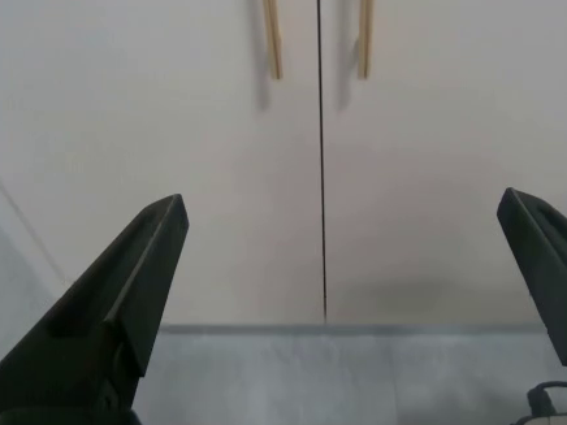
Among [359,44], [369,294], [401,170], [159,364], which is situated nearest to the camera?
[359,44]

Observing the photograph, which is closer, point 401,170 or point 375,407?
point 401,170

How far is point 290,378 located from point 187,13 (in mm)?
629

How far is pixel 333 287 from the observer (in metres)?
0.643

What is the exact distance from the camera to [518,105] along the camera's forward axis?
0.416m

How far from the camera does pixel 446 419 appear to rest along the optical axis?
2.235 ft

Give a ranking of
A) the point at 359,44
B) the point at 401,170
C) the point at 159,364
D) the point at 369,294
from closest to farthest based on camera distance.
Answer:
the point at 359,44 → the point at 401,170 → the point at 369,294 → the point at 159,364

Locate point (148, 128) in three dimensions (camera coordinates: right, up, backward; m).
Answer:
(-0.143, 0.090, -0.464)

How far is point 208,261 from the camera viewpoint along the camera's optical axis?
2.007 feet

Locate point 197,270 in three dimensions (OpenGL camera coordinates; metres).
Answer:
(-0.126, -0.086, -0.629)

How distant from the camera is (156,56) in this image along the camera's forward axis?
0.409 m

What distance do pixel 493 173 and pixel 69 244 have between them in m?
0.561

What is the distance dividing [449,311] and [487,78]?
40.7cm

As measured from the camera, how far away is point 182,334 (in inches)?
34.00

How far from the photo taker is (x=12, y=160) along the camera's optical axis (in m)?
0.505

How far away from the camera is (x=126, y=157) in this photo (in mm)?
494

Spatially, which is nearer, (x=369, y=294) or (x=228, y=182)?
(x=228, y=182)

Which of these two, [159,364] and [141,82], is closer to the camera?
[141,82]

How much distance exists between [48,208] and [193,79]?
27.8 centimetres

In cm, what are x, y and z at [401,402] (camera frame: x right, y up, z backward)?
(20.6, -33.3, -71.4)

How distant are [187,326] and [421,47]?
26.75 inches

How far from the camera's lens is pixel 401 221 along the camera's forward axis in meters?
0.537

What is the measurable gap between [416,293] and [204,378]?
16.75 inches
